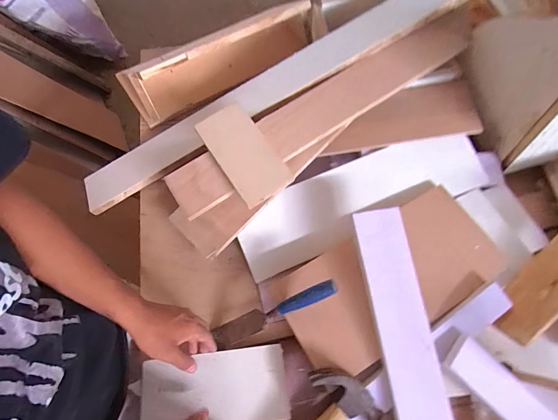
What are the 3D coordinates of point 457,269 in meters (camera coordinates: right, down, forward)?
(0.317, 0.106, 0.568)

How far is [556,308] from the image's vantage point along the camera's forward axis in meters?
0.503

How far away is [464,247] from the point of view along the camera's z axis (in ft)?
1.902

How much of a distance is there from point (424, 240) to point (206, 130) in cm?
45.8

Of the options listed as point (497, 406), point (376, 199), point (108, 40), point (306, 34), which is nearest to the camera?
point (497, 406)

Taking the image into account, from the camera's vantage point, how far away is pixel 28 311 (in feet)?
1.068

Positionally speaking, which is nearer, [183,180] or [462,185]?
[183,180]

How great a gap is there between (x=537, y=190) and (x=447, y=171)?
0.227 m

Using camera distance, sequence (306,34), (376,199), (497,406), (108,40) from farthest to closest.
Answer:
(108,40), (306,34), (376,199), (497,406)

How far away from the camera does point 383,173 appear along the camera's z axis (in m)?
0.647

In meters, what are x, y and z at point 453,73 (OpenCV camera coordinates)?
(0.363, -0.283, 0.672)

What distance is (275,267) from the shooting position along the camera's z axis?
23.93 inches

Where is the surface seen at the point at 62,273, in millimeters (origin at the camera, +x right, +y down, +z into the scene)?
(-270, 80, 390)

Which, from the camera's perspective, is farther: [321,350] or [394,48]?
[394,48]

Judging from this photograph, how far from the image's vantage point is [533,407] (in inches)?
19.08

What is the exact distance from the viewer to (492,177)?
66.6 centimetres

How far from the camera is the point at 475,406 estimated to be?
1.715ft

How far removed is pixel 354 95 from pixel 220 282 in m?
0.442

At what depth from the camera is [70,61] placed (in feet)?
4.990

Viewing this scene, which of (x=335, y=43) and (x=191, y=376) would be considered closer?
(x=191, y=376)

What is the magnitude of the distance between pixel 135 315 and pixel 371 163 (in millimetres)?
502

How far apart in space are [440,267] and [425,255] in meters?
0.031

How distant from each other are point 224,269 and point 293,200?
0.191m
